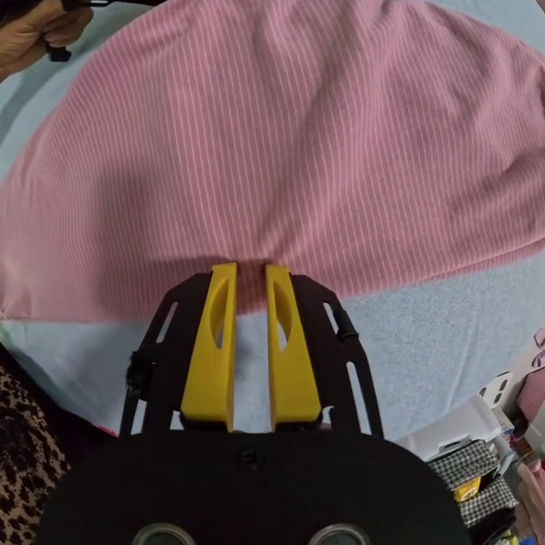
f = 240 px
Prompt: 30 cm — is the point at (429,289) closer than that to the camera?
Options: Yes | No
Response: Yes

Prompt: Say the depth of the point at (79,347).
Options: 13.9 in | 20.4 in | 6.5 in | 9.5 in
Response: 9.5 in

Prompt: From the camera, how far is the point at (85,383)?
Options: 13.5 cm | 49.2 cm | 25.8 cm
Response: 25.8 cm

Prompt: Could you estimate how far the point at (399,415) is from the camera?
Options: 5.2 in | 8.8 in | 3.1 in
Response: 8.8 in

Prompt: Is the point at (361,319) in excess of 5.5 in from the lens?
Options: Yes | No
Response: Yes

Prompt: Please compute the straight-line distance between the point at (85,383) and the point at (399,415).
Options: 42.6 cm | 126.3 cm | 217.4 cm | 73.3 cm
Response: 42.6 cm

